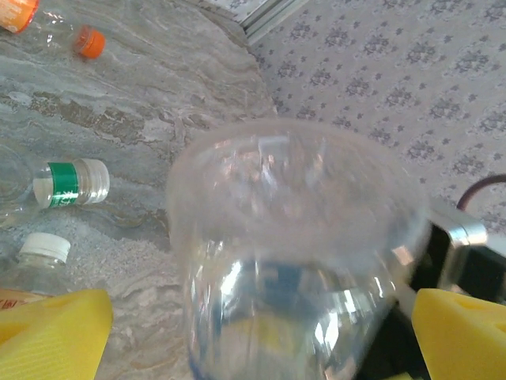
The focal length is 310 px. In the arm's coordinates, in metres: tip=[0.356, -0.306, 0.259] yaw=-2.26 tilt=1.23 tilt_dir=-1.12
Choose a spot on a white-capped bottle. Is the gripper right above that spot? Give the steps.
White-capped bottle: at (43, 249)
Going straight down, the gripper lands at: (12, 356)
Offset right in the picture ≈ -0.018 m (measured parallel to the ground, though from here the point appears right of the landing spot)
Offset up in the picture ≈ 0.064 m
Picture right, in the arm's axes = (cos(yaw), sin(yaw)) = (cos(-2.26), sin(-2.26)) = (-0.636, -0.772)
Picture up, in the arm's axes = (-sin(yaw), cos(yaw)) = (0.772, -0.636)
Move = offset right * picture right + offset up * picture up = -0.018 * (-0.636, -0.772) + 0.064 * (0.772, -0.636) = (0.061, -0.027) m
Goal = tip + move = (0.356, -0.306) + (0.061, -0.027) = (0.417, -0.333) m
Length of the move = sqrt(0.061^2 + (-0.027)^2) = 0.067 m
Lined up (within 0.02 m)? 0.067 >= 0.02, so no
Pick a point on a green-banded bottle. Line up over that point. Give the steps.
Green-banded bottle: at (67, 182)
Going straight down, the gripper lands at: (12, 356)
Offset right in the picture ≈ -0.022 m (measured parallel to the ground, though from here the point appears right of the landing spot)
Offset up in the picture ≈ 0.119 m
Picture right, in the arm's axes = (cos(yaw), sin(yaw)) = (cos(-2.26), sin(-2.26)) = (-0.636, -0.772)
Picture up, in the arm's axes = (-sin(yaw), cos(yaw)) = (0.772, -0.636)
Move = offset right * picture right + offset up * picture up = -0.022 * (-0.636, -0.772) + 0.119 * (0.772, -0.636) = (0.106, -0.059) m
Goal = tip + move = (0.356, -0.306) + (0.106, -0.059) = (0.462, -0.365) m
Length of the move = sqrt(0.106^2 + (-0.059)^2) = 0.121 m
Lined up already (within 0.02 m)? 0.121 >= 0.02, so no
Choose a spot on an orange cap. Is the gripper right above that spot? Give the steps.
Orange cap: at (90, 41)
Going straight down, the gripper lands at: (12, 356)
Offset right in the picture ≈ -0.051 m (measured parallel to the ground, though from here the point appears right of the landing spot)
Offset up in the picture ≈ 0.293 m
Picture right, in the arm's axes = (cos(yaw), sin(yaw)) = (cos(-2.26), sin(-2.26)) = (-0.636, -0.772)
Picture up, in the arm's axes = (-sin(yaw), cos(yaw)) = (0.772, -0.636)
Move = offset right * picture right + offset up * picture up = -0.051 * (-0.636, -0.772) + 0.293 * (0.772, -0.636) = (0.259, -0.147) m
Goal = tip + move = (0.356, -0.306) + (0.259, -0.147) = (0.615, -0.453) m
Length of the move = sqrt(0.259^2 + (-0.147)^2) = 0.298 m
Lined up (within 0.02 m)? 0.298 >= 0.02, so no
